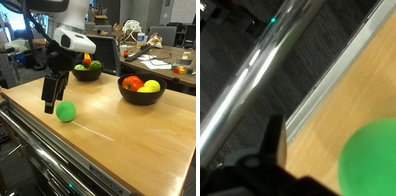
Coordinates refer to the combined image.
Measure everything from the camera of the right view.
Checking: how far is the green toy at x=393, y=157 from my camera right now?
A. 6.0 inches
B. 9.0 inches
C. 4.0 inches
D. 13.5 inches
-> A
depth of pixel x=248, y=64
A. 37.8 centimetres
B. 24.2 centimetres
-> B
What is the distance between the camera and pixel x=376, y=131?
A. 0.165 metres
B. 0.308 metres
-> A
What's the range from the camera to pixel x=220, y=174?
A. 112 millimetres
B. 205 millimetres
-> A
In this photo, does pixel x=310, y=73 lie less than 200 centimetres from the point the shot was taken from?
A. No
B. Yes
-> B
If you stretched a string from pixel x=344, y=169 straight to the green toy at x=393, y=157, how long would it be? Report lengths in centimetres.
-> 2.6 centimetres
